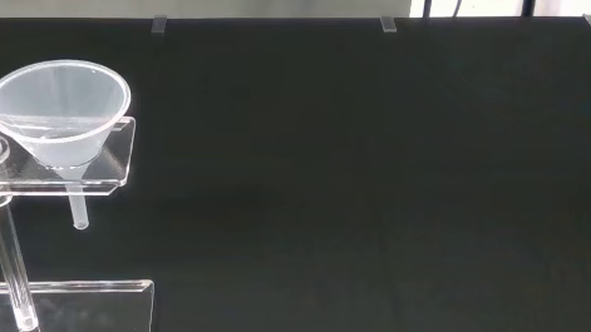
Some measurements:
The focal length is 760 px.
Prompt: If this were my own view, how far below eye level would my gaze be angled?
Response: 38°

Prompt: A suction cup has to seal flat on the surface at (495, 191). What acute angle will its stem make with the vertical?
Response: 0°

